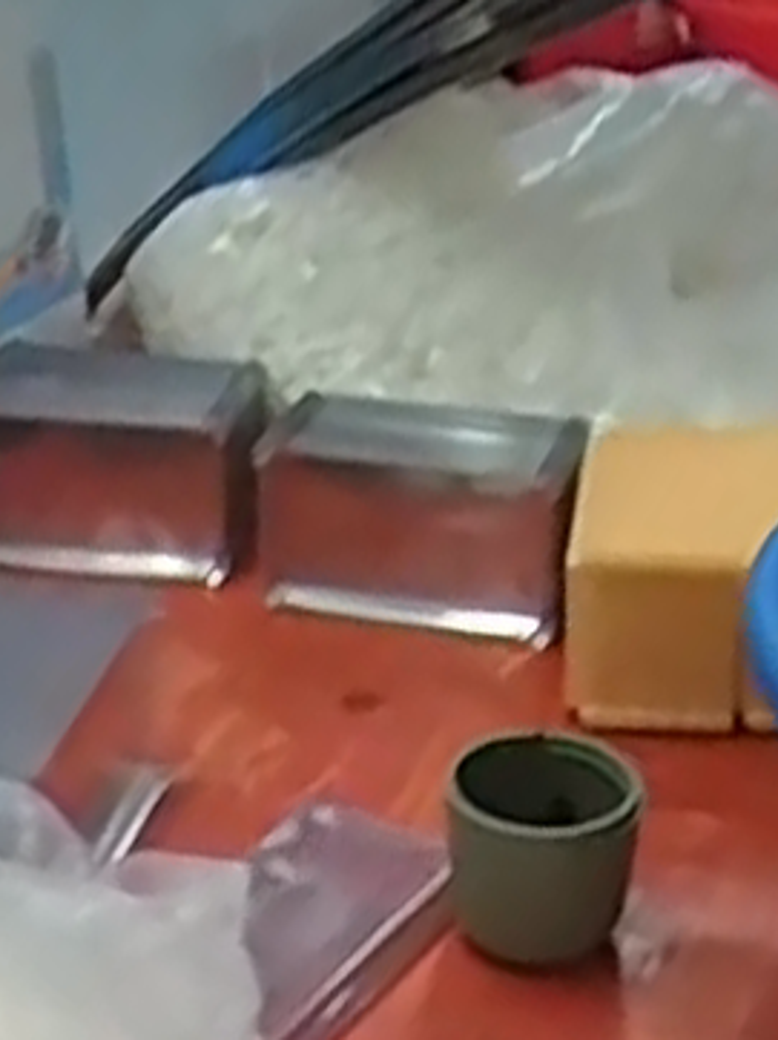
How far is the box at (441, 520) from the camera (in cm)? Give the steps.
Endpoints: (258, 489), (568, 535)
Physical span ~ 14.5 cm
Span in the image = sqrt((568 - 258)**2 + (535 - 489)**2) = 313 px
Focal length ~ 1950 px
Distance = focal length * physical span / span in the image = 1950 * 14.5 / 313 = 90.3 cm
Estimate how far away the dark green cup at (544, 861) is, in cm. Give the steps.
Endpoints: (544, 730), (544, 966)
Physical span ~ 8.2 cm
Span in the image = 966 - 730 = 236 px
Distance = focal length * physical span / span in the image = 1950 * 8.2 / 236 = 67.8 cm
